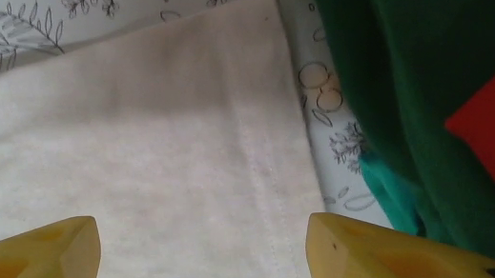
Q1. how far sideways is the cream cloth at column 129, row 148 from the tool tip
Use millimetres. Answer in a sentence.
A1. Measured sideways from the fingers, the position of the cream cloth at column 129, row 148 is 24mm left.

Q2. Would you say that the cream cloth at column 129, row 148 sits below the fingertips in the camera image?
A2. No.

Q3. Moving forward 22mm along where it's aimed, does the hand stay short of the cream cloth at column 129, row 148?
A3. yes

